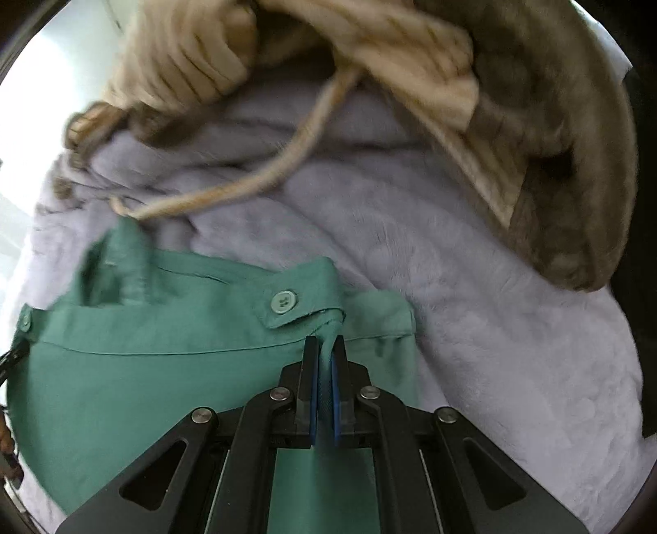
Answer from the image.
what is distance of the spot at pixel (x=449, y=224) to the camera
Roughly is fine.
0.18 meters.
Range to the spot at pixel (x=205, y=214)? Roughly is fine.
0.20 meters.
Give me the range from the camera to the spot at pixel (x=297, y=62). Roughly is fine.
0.17 meters.
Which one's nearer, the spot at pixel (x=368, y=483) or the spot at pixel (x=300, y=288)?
The spot at pixel (x=368, y=483).
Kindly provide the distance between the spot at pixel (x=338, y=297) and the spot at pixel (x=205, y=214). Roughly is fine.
0.15 meters.
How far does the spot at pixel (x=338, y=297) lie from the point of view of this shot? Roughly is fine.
0.13 meters.
